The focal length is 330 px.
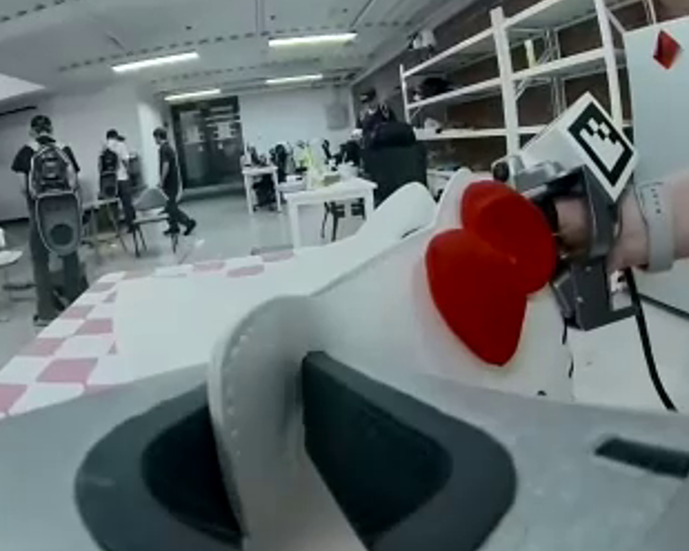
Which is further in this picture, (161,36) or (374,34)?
(374,34)

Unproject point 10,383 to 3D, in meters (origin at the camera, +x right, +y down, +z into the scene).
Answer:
(-0.451, 0.186, 0.342)

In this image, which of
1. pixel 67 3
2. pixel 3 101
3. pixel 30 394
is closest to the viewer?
pixel 30 394

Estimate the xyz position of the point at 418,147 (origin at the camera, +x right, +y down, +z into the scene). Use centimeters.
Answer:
(61.4, -98.2, 253.7)

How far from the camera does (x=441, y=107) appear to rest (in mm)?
4284

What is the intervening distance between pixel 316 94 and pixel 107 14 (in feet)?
10.214

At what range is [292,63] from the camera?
4.215 metres

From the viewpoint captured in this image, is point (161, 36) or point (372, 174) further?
point (161, 36)

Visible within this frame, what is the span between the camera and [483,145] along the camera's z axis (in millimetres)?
3638

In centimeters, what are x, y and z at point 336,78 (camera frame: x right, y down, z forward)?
(-3.5, -296.6, 454.9)

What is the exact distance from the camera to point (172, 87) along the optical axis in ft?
12.971

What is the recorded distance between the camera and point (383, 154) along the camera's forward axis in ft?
8.168

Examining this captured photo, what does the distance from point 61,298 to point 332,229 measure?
2.773 metres

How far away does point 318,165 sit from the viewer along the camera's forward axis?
2362 mm

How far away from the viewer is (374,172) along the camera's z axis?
2519 mm

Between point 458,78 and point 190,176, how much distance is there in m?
4.100

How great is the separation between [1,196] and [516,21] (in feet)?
23.988

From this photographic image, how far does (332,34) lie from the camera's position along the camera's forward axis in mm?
3746

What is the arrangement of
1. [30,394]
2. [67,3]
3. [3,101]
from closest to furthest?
[30,394]
[67,3]
[3,101]

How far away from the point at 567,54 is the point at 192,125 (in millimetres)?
4728

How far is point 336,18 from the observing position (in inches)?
153.25

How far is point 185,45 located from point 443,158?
4032mm

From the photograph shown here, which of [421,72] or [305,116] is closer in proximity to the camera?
[421,72]
